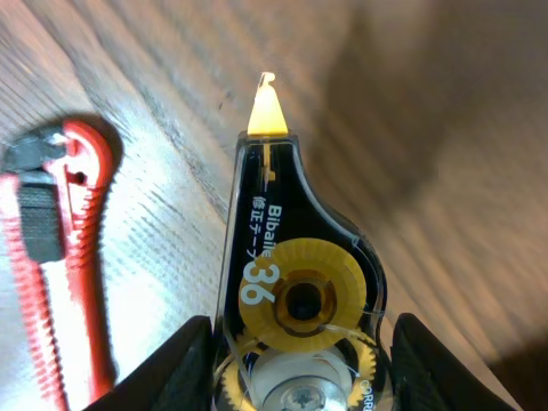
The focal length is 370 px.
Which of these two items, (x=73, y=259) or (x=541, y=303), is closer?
(x=73, y=259)

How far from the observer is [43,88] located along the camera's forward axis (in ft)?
0.44

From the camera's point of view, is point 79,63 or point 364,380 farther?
point 79,63

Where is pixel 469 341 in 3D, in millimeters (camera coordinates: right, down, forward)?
(94, 65, 171)

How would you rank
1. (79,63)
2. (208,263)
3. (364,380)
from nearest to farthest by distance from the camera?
(364,380) → (79,63) → (208,263)

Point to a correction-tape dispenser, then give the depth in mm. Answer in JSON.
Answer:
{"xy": [298, 284], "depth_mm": 82}

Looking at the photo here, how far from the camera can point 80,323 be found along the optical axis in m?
0.15

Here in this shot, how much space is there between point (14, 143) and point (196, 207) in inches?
2.63

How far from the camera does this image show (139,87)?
13.3 cm

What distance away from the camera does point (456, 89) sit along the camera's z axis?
5.26 inches

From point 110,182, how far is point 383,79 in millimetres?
108

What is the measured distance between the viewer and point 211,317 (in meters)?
0.16

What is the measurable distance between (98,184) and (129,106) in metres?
0.03

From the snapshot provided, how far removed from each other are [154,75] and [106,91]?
0.02 meters

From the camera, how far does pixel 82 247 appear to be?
0.468 ft

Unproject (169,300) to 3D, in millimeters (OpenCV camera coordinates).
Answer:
(-44, 41, 161)

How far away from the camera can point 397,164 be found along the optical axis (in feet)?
0.47

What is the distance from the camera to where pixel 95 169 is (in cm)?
13.3
